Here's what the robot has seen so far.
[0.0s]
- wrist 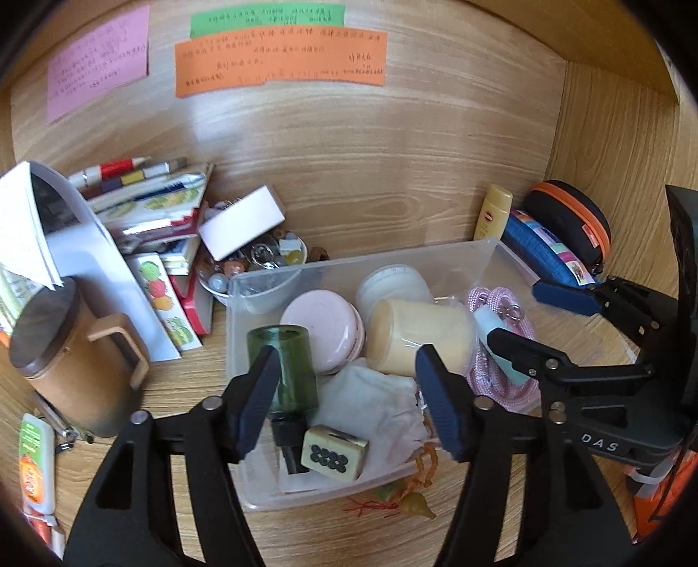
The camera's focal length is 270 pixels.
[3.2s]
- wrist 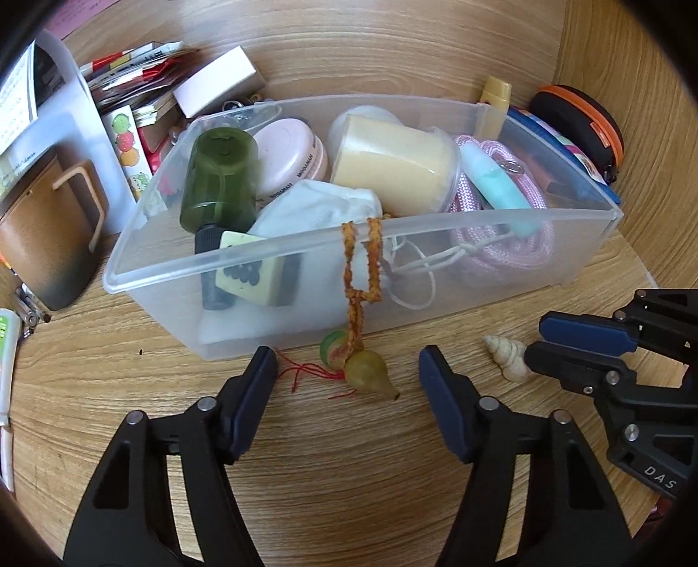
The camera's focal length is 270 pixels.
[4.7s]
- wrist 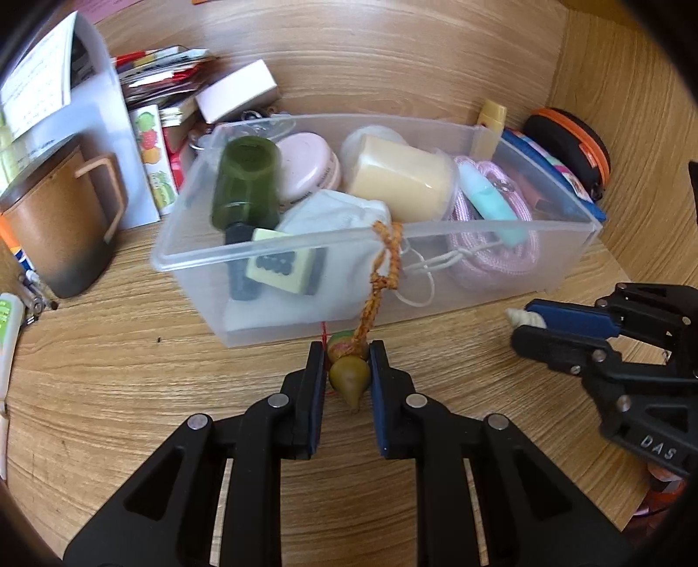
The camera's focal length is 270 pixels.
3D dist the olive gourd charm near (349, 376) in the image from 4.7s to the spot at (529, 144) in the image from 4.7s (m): 0.370
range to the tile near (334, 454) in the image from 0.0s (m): 0.123
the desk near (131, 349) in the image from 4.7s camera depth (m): 0.124
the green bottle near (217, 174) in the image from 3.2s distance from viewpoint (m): 0.115
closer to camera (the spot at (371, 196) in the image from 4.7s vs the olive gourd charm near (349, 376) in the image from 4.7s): olive gourd charm near (349, 376) in the image from 4.7s
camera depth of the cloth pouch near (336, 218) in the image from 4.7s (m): 0.136
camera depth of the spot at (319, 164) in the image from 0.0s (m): 0.266
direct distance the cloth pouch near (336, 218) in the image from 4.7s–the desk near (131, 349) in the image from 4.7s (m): 0.152
